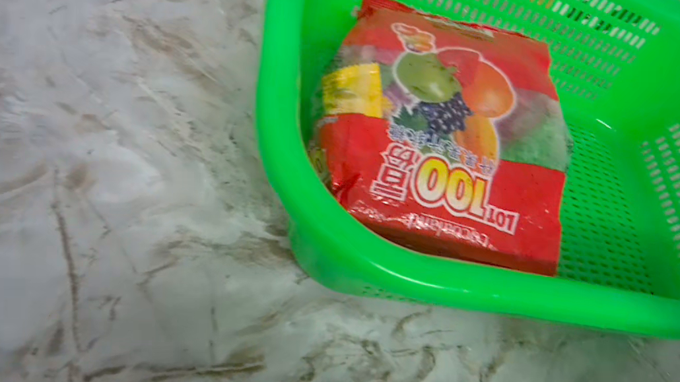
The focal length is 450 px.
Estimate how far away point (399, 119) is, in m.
0.23
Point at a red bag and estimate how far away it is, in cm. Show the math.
Location: (441, 145)
Opposite edges: (317, 105), (568, 161)
Size in pixels = sqrt((568 - 317)**2 + (161 - 105)**2) = 257 px
Real size ~ 14.1 cm
Distance from the camera = focal length * real size / size in pixels = 450 * 14.1 / 257 = 24.7 cm
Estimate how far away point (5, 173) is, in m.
0.21
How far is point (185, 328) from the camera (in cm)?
21.0
